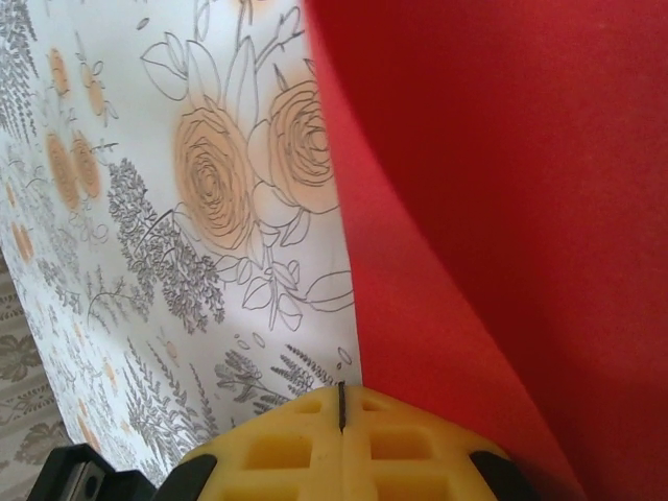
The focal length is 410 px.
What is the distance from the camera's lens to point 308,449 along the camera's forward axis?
7.0cm

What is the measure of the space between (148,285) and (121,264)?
0.028 meters

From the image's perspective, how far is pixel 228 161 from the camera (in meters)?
0.103

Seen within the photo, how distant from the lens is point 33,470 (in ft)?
1.924

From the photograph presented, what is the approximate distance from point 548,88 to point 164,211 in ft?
0.401

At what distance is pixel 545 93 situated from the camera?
50 millimetres

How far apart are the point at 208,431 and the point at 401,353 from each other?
12.5 cm

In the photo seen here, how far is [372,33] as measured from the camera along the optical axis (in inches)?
2.55

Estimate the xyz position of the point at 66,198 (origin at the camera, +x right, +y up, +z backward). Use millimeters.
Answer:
(-147, 28, -218)

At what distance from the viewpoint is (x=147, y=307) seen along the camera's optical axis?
0.177 meters

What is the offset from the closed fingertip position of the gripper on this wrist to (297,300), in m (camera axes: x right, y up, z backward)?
(-0.011, 0.023, -0.006)

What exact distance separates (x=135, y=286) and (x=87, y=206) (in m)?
0.052

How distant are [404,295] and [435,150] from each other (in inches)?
1.03

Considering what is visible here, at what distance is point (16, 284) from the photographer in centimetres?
46.7

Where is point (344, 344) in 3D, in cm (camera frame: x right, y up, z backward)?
(0.2, -2.1, -9.2)

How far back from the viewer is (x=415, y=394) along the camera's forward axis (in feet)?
0.256

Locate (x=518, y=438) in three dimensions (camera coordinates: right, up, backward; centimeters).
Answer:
(2.9, -3.1, -6.6)

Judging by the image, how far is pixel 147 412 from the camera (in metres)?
0.227

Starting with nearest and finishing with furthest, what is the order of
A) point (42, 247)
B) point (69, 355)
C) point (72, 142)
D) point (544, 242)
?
point (544, 242), point (72, 142), point (42, 247), point (69, 355)

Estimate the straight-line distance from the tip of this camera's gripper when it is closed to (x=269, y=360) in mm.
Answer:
32

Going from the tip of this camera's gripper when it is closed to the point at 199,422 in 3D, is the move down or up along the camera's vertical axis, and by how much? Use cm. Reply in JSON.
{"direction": "down", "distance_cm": 3.8}

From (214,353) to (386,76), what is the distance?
112mm

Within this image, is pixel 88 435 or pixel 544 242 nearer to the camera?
pixel 544 242

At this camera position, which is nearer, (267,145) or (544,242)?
(544,242)

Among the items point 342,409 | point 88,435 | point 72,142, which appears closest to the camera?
point 342,409

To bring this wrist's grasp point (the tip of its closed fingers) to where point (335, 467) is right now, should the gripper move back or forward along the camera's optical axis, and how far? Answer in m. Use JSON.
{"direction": "back", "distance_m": 0.034}

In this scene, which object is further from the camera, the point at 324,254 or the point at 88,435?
the point at 88,435
